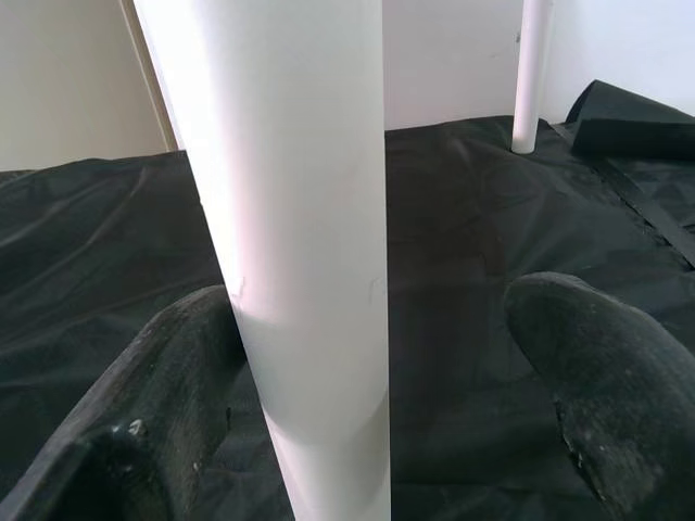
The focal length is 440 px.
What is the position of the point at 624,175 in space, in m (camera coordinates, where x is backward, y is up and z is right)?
(-0.408, 0.073, 0.257)

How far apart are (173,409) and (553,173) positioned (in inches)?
17.49

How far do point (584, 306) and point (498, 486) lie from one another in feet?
0.383

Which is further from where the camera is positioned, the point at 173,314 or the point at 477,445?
the point at 477,445

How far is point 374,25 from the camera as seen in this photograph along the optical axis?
0.210ft

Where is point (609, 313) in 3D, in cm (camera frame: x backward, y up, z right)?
(-7.2, -1.0, 4.3)

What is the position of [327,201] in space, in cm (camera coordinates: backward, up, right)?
(-6.8, 0.8, -0.3)

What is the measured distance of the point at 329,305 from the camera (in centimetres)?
7.5

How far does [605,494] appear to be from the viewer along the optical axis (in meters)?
0.068

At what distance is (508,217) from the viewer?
35.0cm

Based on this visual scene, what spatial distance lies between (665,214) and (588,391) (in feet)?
1.128

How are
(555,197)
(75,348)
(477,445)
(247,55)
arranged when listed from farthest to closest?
(555,197) → (75,348) → (477,445) → (247,55)

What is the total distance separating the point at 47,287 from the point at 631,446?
0.376 metres

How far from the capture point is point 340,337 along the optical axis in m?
0.079

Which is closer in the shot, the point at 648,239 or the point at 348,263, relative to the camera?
the point at 348,263

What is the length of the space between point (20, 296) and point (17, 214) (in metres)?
0.202

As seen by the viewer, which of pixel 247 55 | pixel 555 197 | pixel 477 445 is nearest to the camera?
pixel 247 55

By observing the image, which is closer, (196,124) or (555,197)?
(196,124)

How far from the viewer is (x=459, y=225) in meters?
0.347

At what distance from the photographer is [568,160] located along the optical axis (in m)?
0.456

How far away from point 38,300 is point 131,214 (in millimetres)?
149

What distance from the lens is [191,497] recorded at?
67mm

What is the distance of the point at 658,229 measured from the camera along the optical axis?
32.0 centimetres
